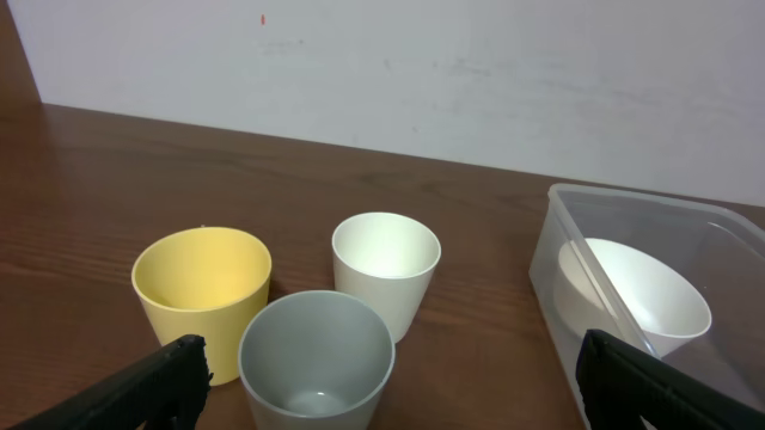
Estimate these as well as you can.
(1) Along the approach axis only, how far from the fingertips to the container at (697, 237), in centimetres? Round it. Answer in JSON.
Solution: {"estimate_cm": 25}
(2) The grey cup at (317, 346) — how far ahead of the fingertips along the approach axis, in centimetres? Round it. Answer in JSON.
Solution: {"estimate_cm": 11}
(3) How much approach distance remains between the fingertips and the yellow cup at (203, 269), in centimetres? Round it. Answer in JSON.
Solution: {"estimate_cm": 15}
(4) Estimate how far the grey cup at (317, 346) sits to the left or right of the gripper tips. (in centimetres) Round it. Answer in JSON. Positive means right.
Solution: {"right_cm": -4}
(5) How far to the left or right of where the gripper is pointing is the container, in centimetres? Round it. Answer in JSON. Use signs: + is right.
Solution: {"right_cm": 29}
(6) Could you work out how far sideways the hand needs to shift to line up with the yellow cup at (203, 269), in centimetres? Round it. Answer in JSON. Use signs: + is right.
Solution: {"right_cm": -13}
